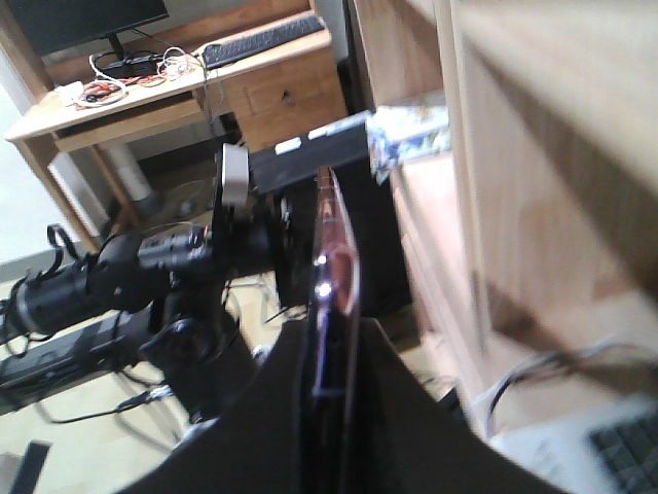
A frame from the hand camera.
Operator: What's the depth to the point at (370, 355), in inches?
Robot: Roughly 3.8 inches.
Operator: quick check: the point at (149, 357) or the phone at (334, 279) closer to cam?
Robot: That's the phone at (334, 279).
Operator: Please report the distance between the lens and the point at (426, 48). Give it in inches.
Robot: 38.2 inches.
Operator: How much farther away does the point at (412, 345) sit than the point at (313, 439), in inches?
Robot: The point at (412, 345) is farther by 56.8 inches.
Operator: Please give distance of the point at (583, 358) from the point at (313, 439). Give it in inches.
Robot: roughly 19.3 inches
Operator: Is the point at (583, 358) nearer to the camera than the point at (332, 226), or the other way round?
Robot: Closer: the point at (332, 226)
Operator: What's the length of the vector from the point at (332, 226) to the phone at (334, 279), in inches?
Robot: About 0.7 inches.
